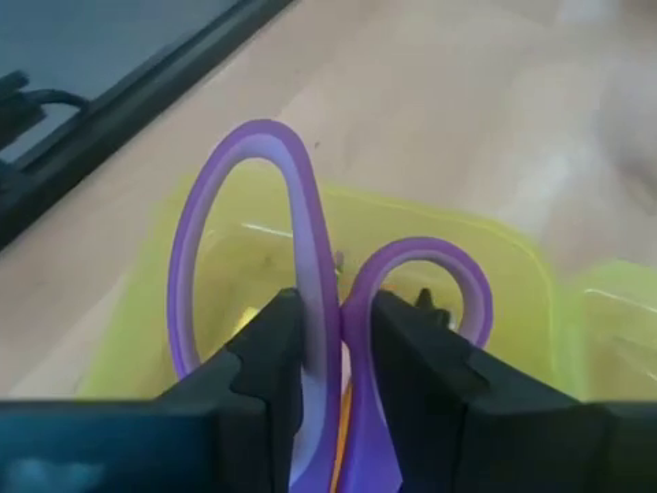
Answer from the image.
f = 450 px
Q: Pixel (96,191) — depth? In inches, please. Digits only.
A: 7.4
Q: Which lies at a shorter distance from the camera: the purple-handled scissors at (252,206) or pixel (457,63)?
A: purple-handled scissors at (252,206)
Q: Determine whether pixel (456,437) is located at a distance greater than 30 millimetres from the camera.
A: Yes
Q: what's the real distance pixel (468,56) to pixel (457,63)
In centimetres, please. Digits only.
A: 1.2
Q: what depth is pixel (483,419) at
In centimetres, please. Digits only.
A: 5.8
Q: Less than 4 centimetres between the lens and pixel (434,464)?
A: No
